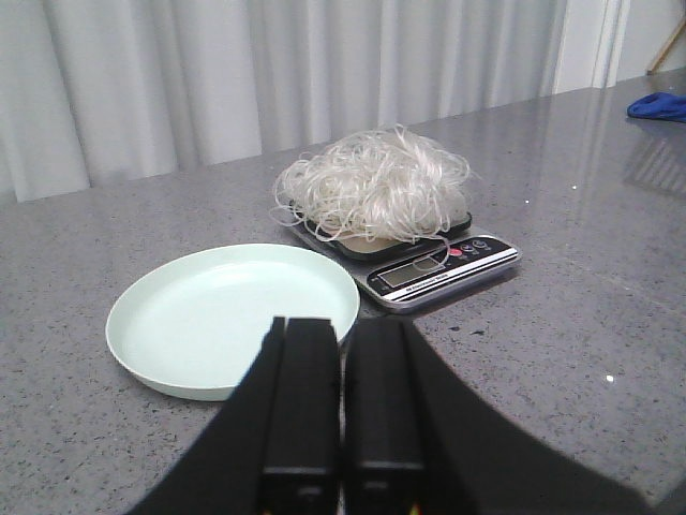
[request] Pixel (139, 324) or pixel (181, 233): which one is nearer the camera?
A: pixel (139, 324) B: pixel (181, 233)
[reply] A
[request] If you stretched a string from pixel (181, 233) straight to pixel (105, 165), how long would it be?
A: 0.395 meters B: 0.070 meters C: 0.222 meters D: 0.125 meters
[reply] C
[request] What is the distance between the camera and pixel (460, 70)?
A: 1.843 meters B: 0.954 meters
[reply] B
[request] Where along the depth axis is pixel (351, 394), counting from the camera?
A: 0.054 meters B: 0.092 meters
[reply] B
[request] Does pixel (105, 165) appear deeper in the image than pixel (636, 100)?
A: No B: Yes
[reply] A
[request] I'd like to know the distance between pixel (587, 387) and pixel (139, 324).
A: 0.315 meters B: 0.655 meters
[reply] A
